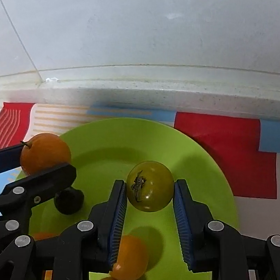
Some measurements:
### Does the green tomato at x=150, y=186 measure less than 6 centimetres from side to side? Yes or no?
yes

